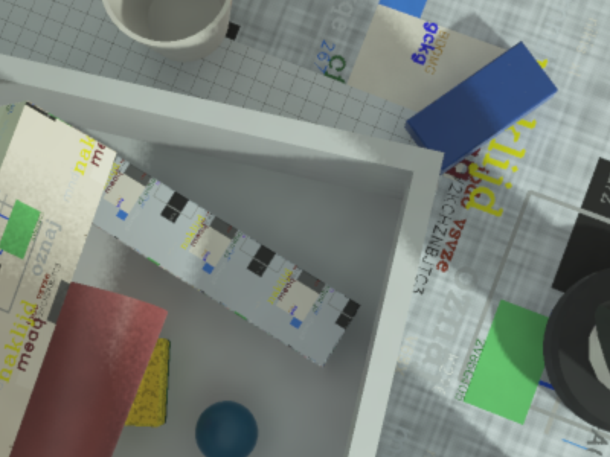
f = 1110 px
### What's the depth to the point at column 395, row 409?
About 0.719 meters

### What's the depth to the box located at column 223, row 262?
About 0.688 meters

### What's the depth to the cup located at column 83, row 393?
About 0.571 meters

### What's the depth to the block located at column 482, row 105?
About 0.712 meters

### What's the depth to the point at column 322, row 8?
About 0.750 meters

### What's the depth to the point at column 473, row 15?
About 0.746 meters

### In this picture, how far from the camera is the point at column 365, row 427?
About 0.598 meters

